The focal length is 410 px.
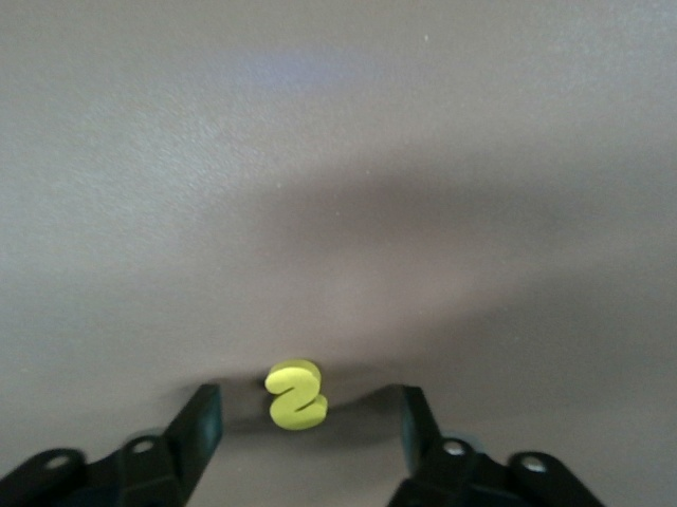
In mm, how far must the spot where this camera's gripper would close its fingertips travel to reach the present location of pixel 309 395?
19

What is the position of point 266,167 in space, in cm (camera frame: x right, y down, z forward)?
(-2.6, -3.0, 14.1)

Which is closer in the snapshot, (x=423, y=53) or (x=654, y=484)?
(x=423, y=53)

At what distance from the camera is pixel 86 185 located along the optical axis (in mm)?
143

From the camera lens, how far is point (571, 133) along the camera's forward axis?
13.7 cm

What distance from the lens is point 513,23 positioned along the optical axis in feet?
0.431

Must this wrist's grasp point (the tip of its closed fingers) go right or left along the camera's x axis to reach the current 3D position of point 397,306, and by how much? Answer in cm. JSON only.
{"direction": "right", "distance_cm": 3.1}

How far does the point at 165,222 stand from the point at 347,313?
0.238 feet

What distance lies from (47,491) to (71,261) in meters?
0.081

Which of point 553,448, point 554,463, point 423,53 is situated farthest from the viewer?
point 553,448

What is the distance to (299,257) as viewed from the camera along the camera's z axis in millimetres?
146

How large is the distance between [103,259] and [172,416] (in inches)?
2.58

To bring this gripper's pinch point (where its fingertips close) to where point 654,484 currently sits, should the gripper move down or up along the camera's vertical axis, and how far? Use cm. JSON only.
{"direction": "down", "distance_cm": 3.0}

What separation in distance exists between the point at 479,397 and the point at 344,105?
118 mm

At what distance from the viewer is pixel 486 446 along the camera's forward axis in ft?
0.517

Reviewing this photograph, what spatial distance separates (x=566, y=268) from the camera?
14.5 cm

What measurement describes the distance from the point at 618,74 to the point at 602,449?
0.451 ft

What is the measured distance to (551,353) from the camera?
0.151 meters

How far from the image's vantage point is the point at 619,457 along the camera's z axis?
0.157 meters

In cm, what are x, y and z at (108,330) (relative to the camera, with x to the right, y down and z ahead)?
(-8.7, 2.8, 15.2)

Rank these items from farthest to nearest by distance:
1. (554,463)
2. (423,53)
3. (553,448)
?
(553,448)
(423,53)
(554,463)

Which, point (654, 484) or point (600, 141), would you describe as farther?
point (654, 484)

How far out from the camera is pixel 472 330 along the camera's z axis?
0.491 ft

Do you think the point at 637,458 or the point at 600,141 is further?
the point at 637,458

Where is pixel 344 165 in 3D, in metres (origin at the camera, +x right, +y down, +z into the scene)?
(0.001, -0.031, 0.140)

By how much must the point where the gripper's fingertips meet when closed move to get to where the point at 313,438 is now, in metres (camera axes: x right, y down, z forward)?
(0.000, 0.012, -0.005)

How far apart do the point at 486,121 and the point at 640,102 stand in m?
0.051
